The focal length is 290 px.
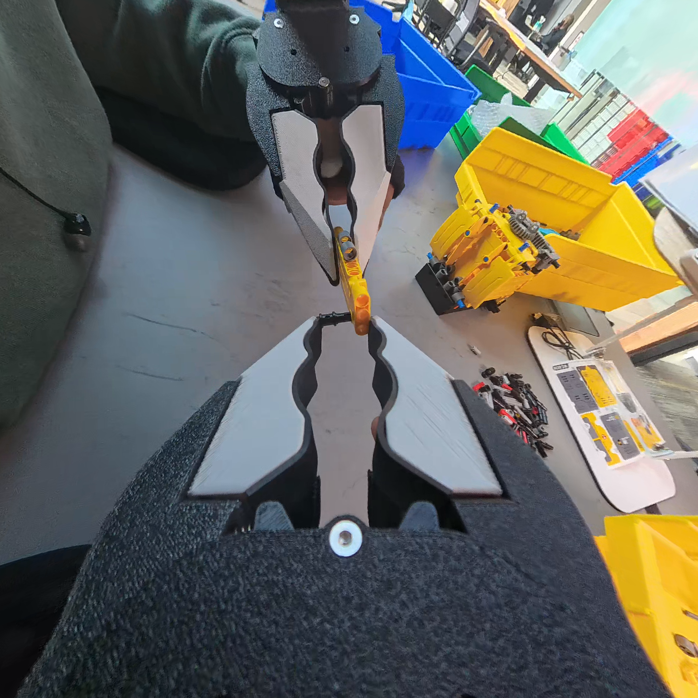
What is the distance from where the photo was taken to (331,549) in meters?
0.051

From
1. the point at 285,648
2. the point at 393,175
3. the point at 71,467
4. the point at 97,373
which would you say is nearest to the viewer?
the point at 285,648

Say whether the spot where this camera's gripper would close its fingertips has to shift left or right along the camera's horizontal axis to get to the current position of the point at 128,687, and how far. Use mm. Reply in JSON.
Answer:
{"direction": "left", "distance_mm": 28}

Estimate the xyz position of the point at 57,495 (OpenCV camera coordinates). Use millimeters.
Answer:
(-138, 69, 139)

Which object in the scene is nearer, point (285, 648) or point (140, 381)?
point (285, 648)

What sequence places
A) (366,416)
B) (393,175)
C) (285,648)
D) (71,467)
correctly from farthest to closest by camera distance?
(366,416) > (393,175) > (71,467) > (285,648)

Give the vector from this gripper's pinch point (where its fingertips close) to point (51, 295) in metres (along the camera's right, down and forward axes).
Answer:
(-0.157, -0.014, 0.002)

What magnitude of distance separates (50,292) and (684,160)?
0.540m

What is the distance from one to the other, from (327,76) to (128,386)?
213 mm

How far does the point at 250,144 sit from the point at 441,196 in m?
0.316

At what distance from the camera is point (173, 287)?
0.698 feet

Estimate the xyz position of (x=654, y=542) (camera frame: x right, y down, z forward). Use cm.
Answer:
(24.3, 15.4, 23.3)

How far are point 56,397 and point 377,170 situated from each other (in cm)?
21.6

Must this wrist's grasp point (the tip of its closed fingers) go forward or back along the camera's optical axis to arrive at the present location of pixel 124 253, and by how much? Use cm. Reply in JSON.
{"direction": "forward", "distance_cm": 5.6}

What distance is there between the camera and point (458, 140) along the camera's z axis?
0.613 m

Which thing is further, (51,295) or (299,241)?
(299,241)

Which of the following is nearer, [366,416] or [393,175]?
[393,175]

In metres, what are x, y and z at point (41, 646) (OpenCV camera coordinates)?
(-0.111, 0.107, 0.105)

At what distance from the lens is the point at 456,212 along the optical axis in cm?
29.1

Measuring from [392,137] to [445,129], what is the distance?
0.481 metres

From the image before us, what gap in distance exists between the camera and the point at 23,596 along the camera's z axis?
11.0 cm

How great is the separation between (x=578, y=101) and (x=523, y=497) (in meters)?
6.390

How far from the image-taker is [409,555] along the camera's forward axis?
4.9cm

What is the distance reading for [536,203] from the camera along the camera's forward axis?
1.678 feet

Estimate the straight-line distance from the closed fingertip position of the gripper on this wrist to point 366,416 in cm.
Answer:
10.4

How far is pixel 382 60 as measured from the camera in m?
0.174

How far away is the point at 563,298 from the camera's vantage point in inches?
17.49
